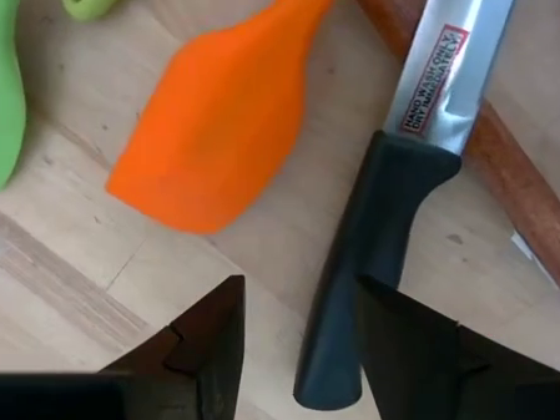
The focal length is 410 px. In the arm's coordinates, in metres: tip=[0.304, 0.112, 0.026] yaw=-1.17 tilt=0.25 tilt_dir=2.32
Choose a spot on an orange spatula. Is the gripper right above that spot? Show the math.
Orange spatula: pixel (220, 125)
Going straight down, the gripper lands at: (309, 245)
Gap right in the image ≈ -0.024 m
Gap up in the image ≈ 0.042 m
Image right, in the arm's axes = (cos(yaw), sin(yaw)) = (cos(-1.17), sin(-1.17)) = (0.390, -0.921)
Image up, in the arm's axes = (-sin(yaw), cos(yaw)) = (0.921, 0.390)
Move = gap right × image right + gap up × image up = -0.024 × (0.390, -0.921) + 0.042 × (0.921, 0.390) = (0.029, 0.038) m
New position = tip + move = (0.304, 0.112) + (0.029, 0.038) = (0.333, 0.150) m
Distance to move = √(0.029² + 0.038²) = 0.048 m
Lined up (within 0.02 m)? 0.048 ≥ 0.02, so no
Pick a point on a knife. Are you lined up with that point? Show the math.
Knife: pixel (387, 226)
Going straight down, the gripper lands at: (309, 245)
Gap right in the image ≈ 0.021 m
Gap up in the image ≈ 0.015 m
Image right, in the arm's axes = (cos(yaw), sin(yaw)) = (cos(-1.17), sin(-1.17)) = (0.390, -0.921)
Image up, in the arm's axes = (-sin(yaw), cos(yaw)) = (0.921, 0.390)
Move = gap right × image right + gap up × image up = 0.021 × (0.390, -0.921) + 0.015 × (0.921, 0.390) = (0.022, -0.013) m
New position = tip + move = (0.304, 0.112) + (0.022, -0.013) = (0.326, 0.099) m
Distance to move = √(0.022² + (-0.013)²) = 0.026 m
Lined up (within 0.02 m)? 0.026 ≥ 0.02, so no
